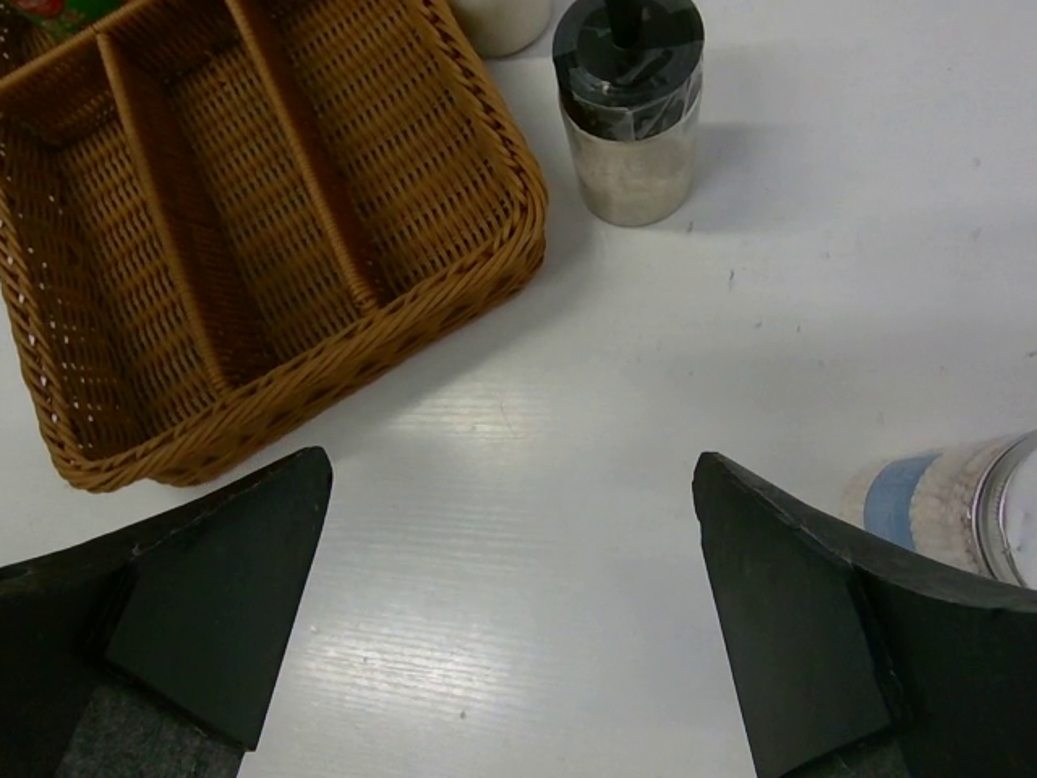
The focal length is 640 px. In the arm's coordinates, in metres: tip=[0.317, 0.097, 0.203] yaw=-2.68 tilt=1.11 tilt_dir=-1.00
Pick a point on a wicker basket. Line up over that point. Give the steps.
Wicker basket: at (264, 195)
Going straight down, the gripper lands at: (604, 501)
Offset right in the picture ≈ -0.205 m
Offset up in the picture ≈ 0.189 m
Picture right, in the arm's axes = (cos(yaw), sin(yaw)) = (cos(-2.68), sin(-2.68)) = (-0.895, -0.445)
Picture up, in the arm's axes = (-sin(yaw), cos(yaw)) = (0.445, -0.895)
Move = offset right × picture right + offset up × picture up = -0.205 × (-0.895, -0.445) + 0.189 × (0.445, -0.895) = (0.268, -0.078) m
Goal = tip + move = (0.317, 0.097) + (0.268, -0.078) = (0.585, 0.019) m
Distance to move = √(0.268² + (-0.078)²) = 0.279 m
Lined up before the move (within 0.02 m)? 0.279 ≥ 0.02, so no
